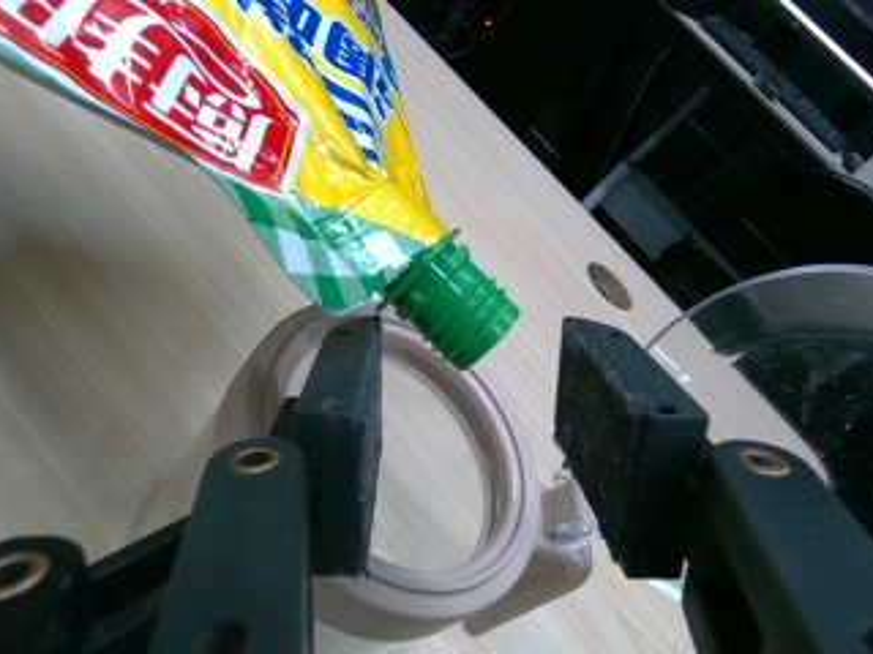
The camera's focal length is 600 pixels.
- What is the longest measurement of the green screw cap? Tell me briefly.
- Around 21 mm long.
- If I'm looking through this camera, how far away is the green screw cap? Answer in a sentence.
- The green screw cap sits about 104 mm away.
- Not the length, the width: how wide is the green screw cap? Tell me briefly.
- Roughly 15 mm.
